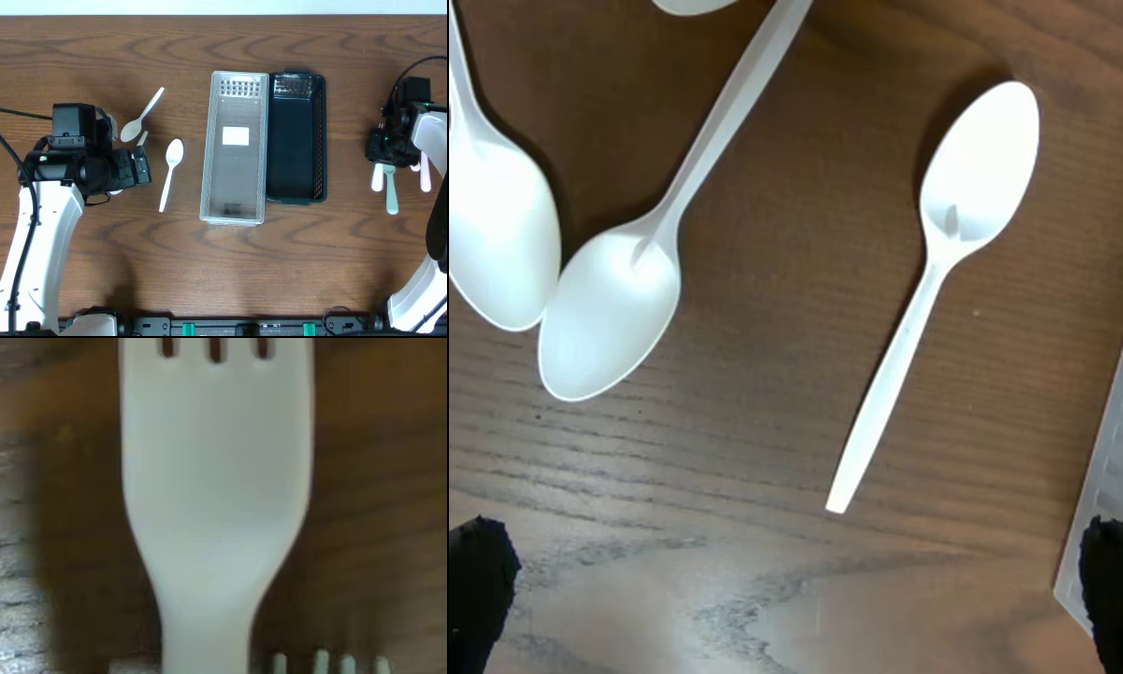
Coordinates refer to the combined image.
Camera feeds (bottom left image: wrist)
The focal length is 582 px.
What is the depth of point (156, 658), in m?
0.095
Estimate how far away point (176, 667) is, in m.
0.086
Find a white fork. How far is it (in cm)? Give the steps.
Pixel: (213, 481)
Opposite edges: (133, 535), (297, 532)
Span in the image = √((297 - 133)² + (535 - 532)²) = 164 px
Physical span ≈ 2.3 cm
Distance from the camera = focal length · physical span / span in the image = 582 · 2.3 / 164 = 8.2 cm
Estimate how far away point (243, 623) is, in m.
0.085
